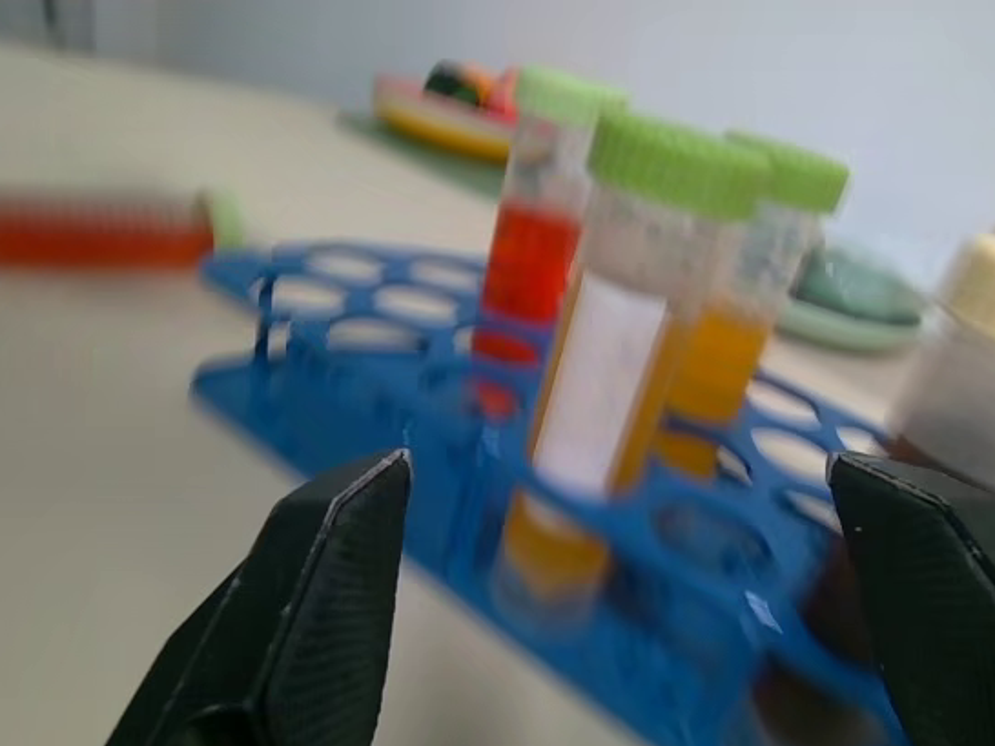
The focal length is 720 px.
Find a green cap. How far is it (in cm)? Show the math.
Pixel: (675, 165)
Edges: (592, 140), (765, 192)
Span in the image = √((765 - 592)² + (192 - 140)²) = 181 px
Actual span ≈ 3.6 cm
Depth = focal length × actual span / span in the image = 720 × 3.6 / 181 = 14.3 cm
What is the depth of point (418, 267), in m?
0.283
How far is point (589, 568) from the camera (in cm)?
18.1
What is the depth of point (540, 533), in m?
0.178
